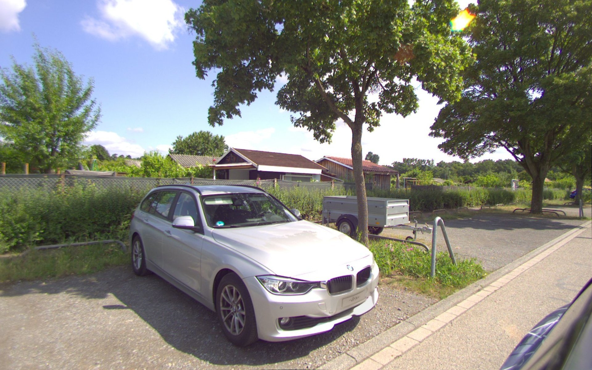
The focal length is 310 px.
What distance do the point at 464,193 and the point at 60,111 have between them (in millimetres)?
22788

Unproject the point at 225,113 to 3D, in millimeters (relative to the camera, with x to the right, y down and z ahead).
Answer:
(-1076, -1061, 4981)

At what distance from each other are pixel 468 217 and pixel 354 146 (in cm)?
1043

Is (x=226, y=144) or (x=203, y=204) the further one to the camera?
(x=226, y=144)

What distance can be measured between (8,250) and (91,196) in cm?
170

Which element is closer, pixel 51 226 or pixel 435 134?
pixel 51 226

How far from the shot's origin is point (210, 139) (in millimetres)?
53395

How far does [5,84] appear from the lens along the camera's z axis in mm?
8869

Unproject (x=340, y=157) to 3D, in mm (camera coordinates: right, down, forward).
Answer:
(3135, -1477, 19663)

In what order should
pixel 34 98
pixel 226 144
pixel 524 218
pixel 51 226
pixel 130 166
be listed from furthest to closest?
pixel 226 144
pixel 524 218
pixel 130 166
pixel 34 98
pixel 51 226

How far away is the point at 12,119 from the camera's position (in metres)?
8.81

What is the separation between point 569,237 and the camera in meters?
8.83

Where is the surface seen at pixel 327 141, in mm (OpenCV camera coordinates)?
(1086, -1185, 9379)

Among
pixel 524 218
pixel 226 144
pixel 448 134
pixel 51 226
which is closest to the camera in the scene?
pixel 51 226

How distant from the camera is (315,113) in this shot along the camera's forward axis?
722cm

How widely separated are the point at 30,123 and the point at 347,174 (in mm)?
14189

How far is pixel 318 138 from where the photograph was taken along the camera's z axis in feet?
31.0

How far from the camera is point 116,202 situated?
740 centimetres

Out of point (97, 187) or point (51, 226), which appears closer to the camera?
point (51, 226)

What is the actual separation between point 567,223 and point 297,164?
11199 mm

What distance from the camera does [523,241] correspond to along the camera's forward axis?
26.7 feet

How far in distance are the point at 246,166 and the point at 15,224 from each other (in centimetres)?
808

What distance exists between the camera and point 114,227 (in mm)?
7319
